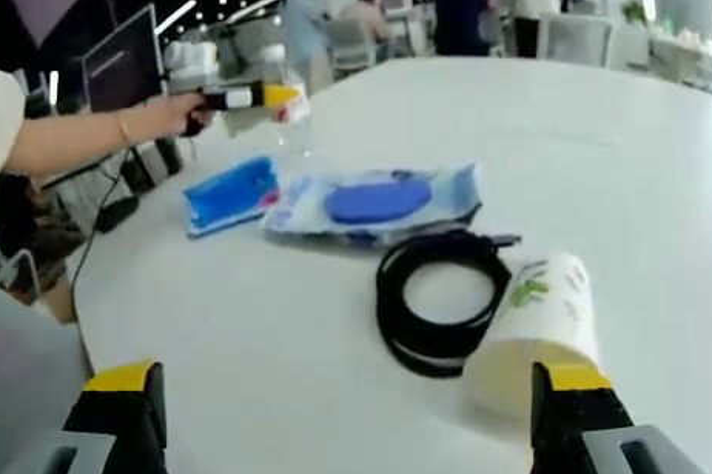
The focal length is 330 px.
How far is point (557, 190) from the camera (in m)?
0.29
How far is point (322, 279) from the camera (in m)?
0.27
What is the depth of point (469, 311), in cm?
20.5
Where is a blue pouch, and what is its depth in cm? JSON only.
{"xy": [238, 196], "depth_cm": 39.5}
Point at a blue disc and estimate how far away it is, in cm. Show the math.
Pixel: (386, 200)
Opposite edges: (326, 208), (430, 197)
Size in the image = sqrt((430 - 326)^2 + (208 - 197)^2) = 105 px
Physical size ≈ 10.4 cm
Distance from the camera = focal length * physical size / size in the image = 330 * 10.4 / 105 = 32.7 cm
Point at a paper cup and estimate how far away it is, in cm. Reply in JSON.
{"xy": [543, 323], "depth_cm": 11.5}
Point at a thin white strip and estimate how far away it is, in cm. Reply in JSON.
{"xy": [187, 8], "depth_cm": 400.2}
